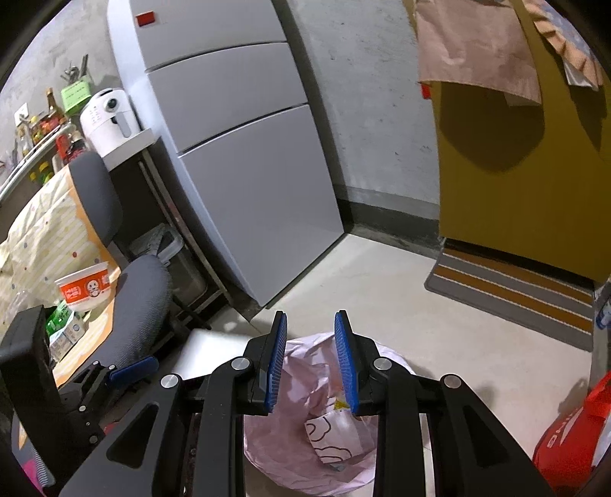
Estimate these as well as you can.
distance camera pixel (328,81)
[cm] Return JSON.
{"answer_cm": 70}

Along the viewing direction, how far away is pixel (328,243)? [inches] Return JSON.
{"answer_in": 40}

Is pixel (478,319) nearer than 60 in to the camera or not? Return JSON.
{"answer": true}

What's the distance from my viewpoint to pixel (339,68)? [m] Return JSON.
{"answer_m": 0.63}

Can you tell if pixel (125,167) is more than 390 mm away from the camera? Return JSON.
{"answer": true}

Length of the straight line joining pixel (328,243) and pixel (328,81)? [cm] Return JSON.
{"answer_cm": 68}

